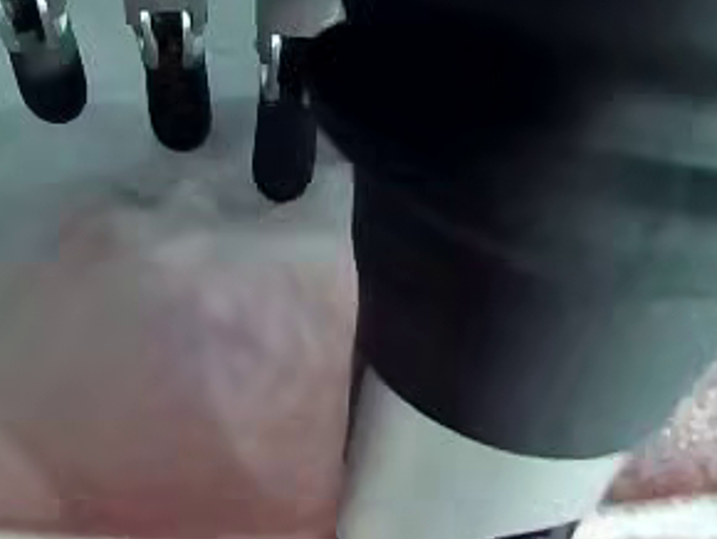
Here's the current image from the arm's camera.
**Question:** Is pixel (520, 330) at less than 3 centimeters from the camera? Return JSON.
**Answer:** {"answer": false}

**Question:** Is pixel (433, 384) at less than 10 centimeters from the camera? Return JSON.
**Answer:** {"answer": true}

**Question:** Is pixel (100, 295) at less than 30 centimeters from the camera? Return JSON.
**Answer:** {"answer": true}

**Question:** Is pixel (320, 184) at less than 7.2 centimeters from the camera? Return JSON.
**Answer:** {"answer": false}

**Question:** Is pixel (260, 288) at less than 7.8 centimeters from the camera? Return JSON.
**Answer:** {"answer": false}

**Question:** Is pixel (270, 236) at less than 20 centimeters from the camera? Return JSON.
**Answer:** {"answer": true}

